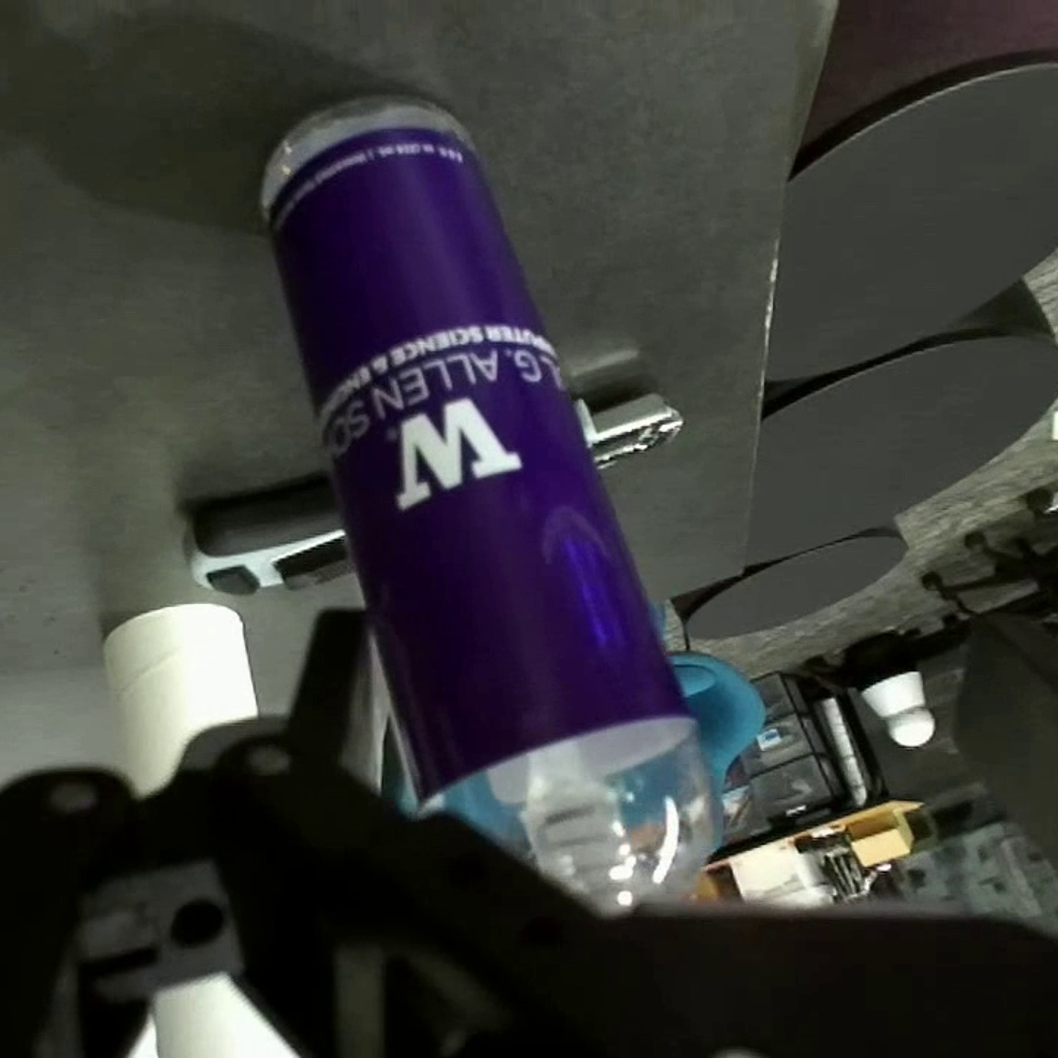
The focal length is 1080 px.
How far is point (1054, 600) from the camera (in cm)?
472.4
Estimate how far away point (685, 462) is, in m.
0.413
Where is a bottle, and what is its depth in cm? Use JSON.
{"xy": [541, 714], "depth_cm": 15.6}
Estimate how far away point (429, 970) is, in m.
0.084
